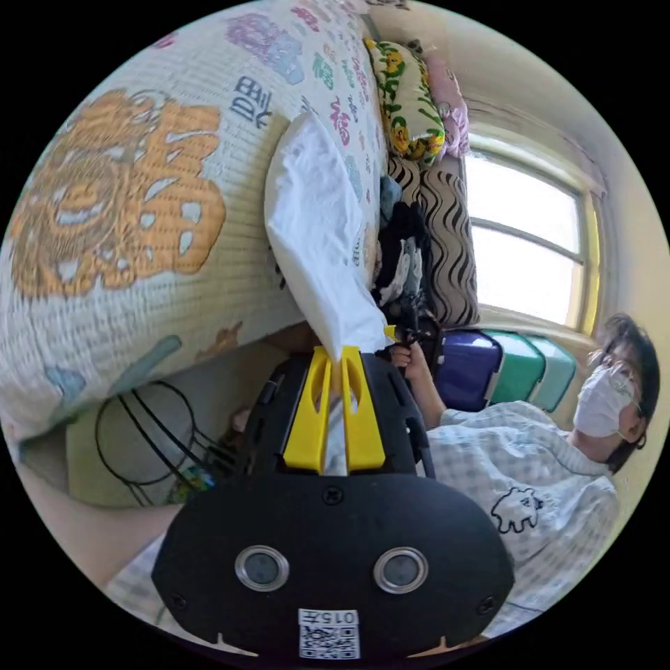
The range from the camera to the surface at column 487, row 301 is 149 cm.
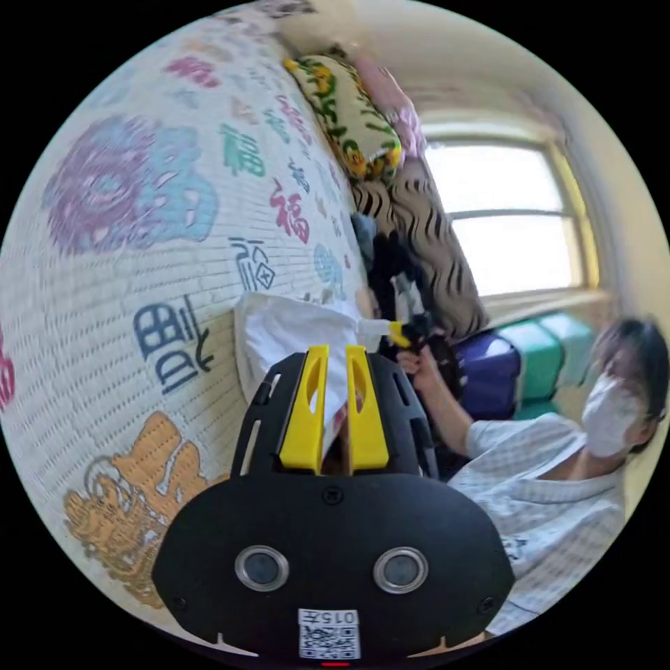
The range from the camera to the surface at column 393, row 213 is 105 cm.
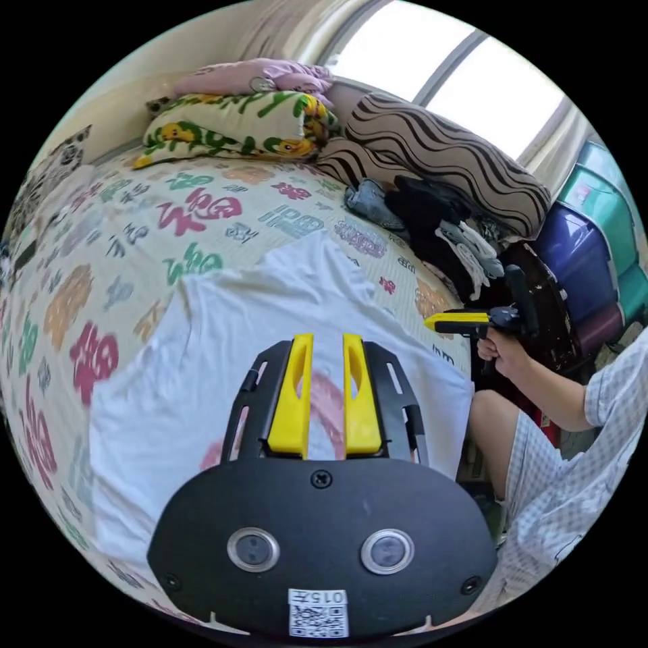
The range from the camera to the surface at column 177, row 277 is 28 cm.
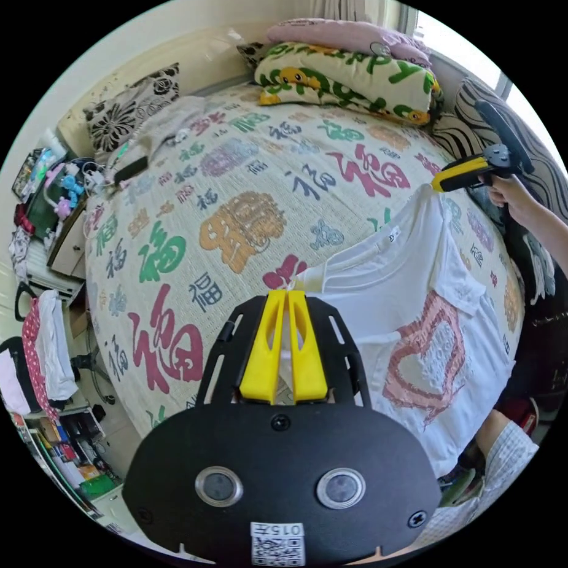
The range from the camera to the surface at column 149, row 356 is 32 cm.
